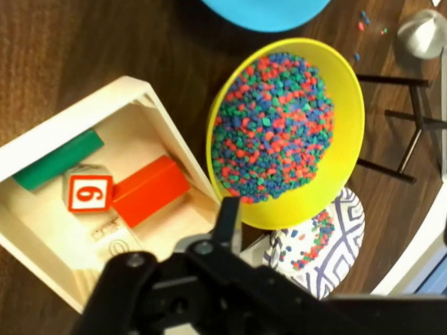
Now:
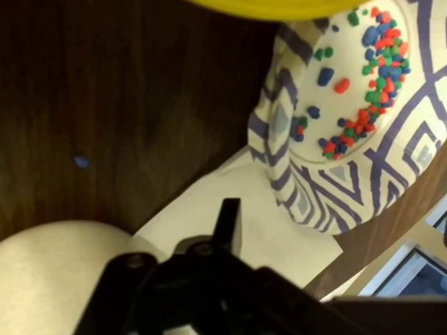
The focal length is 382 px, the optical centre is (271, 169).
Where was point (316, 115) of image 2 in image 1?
[289, 250]
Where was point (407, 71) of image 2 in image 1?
[333, 229]
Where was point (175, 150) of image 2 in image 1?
hidden
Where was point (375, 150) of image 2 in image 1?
[319, 267]
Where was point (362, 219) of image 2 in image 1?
hidden
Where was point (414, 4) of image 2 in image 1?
[333, 203]
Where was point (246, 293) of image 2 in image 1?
on the gripper
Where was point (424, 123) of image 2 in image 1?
[342, 254]
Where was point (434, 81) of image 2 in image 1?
[345, 235]
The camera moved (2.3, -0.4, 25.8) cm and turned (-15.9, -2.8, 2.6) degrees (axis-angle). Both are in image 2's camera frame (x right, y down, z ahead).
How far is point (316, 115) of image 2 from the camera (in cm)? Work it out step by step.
Same point in image 1: (289, 250)
Lens distortion: small
With the camera's turn undone = (289, 250) rotated by (15.9, 2.8, -2.6) degrees = (309, 142)
Shift in y = 142 - 115 = 27 px
Pixels from centre = 142 - 169 = -27 px
Depth = (focal length · move down - pixels from centre · move ahead) / shift = (382 · (-0.4) - (-27) · 25.8) / 27 = (-152.8 - (-696.6)) / 27 = 543.8 / 27 = 20.1 cm
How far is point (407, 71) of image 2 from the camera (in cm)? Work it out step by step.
Same point in image 1: (333, 229)
Lens distortion: small
With the camera's turn undone = (333, 229) rotated by (15.9, 2.8, -2.6) degrees = (352, 119)
Shift in x = 352 - 407 = -55 px
Pixels from centre = 352 - 271 = 81 px
Depth = (focal length · move right - pixels from centre · move ahead) / shift = (382 · 2.3 - 81 · 25.8) / (-55) = (878.6 - 2089.8) / (-55) = -1211.2 / (-55) = 22.0 cm
